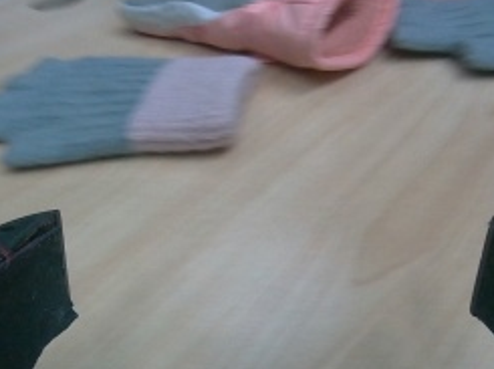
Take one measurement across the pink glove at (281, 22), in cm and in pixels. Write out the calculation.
True span ≈ 18.0 cm
Opposite edges: (130, 22), (392, 22)
Span in the image = 392 - 130 = 262 px
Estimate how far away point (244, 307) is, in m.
0.147
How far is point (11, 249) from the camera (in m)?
0.075
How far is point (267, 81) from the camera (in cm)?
25.8
